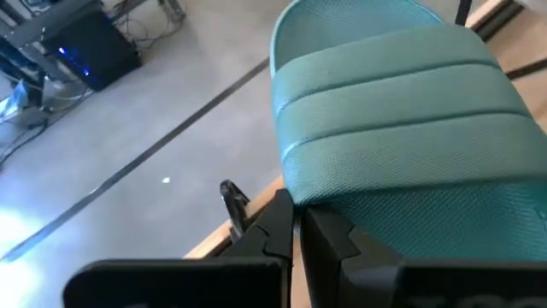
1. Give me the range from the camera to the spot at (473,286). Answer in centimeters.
approximately 3.6 centimeters
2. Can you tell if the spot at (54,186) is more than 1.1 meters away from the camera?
yes
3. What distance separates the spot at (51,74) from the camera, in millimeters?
approximately 2414 millimeters
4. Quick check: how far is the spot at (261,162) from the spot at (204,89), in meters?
approximately 0.826 meters
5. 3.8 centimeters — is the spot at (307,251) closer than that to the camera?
no
